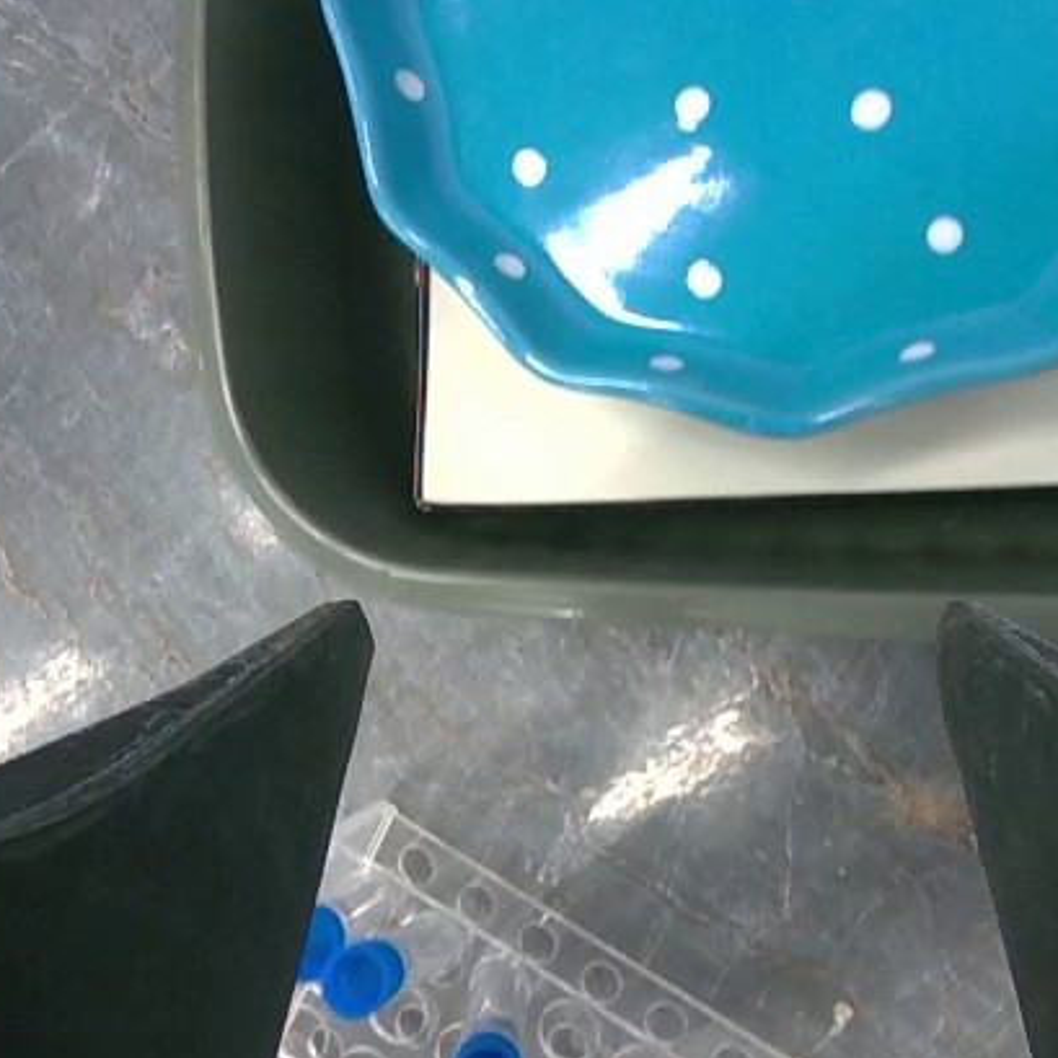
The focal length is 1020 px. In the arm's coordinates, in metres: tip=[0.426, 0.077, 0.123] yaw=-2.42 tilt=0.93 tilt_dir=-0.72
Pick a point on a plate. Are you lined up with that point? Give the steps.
Plate: at (766, 151)
Going straight down, the gripper lands at: (695, 617)
Gap right in the image ≈ 0.014 m
Gap up in the image ≈ 0.094 m
Image right, in the arm's axes = (cos(yaw), sin(yaw)) = (cos(-2.42), sin(-2.42)) = (-0.751, -0.661)
Image up, in the arm's axes = (-sin(yaw), cos(yaw)) = (0.661, -0.751)
Move = gap right · image right + gap up · image up = 0.014 · (-0.751, -0.661) + 0.094 · (0.661, -0.751) = (0.052, -0.080) m
New position = tip + move = (0.426, 0.077) + (0.052, -0.080) = (0.478, -0.003) m
Length of the move = √(0.052² + (-0.080)²) = 0.095 m
Lined up (within 0.02 m)? 0.095 ≥ 0.02, so no
